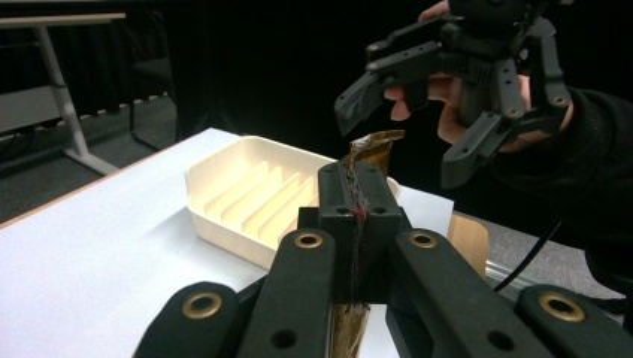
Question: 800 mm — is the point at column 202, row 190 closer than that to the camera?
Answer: Yes

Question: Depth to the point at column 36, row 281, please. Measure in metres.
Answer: 0.337 m

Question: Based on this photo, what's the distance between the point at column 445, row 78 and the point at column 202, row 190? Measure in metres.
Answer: 0.304 m

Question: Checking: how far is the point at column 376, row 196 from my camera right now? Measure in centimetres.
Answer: 8.6 cm

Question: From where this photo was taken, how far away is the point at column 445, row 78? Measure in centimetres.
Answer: 25.4 cm

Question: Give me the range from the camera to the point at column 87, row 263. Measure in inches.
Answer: 14.2 in

